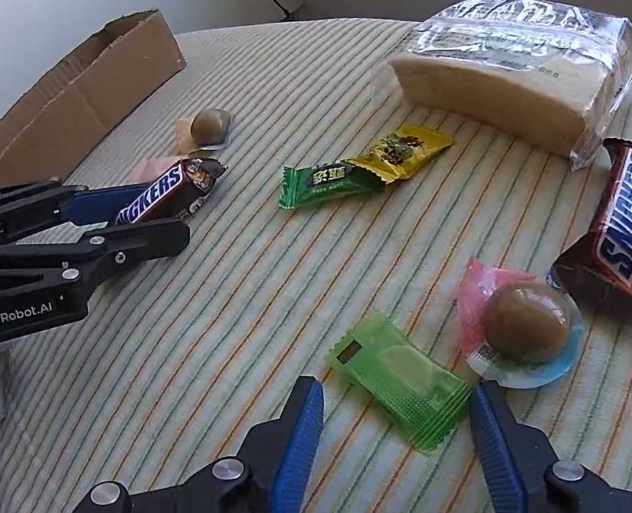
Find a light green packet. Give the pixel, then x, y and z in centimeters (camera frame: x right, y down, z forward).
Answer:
(400,378), at (2.5, 3.7, 12.3)

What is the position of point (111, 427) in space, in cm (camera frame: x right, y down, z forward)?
(-9.1, 7.0, 15.5)

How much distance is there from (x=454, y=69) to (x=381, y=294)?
0.345ft

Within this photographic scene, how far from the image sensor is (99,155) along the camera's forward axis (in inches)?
12.22

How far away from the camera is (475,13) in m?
0.179

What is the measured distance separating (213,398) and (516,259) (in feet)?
0.399

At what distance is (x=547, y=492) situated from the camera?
0.201 feet

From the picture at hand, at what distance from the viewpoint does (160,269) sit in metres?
0.200

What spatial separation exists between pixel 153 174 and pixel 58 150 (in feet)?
0.413

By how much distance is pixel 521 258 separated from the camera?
0.447ft

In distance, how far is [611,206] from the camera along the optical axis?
11.4cm

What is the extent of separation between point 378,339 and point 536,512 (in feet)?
0.265

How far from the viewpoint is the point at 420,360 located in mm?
124

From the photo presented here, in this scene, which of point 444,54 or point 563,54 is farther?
point 444,54

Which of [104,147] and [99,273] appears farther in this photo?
[104,147]

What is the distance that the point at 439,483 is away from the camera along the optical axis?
0.103 metres

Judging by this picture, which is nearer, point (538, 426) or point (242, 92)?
point (538, 426)

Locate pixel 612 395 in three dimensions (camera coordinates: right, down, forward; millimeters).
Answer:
(87, 41, 97)

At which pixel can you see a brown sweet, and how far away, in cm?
(527, 320), 10.9 cm
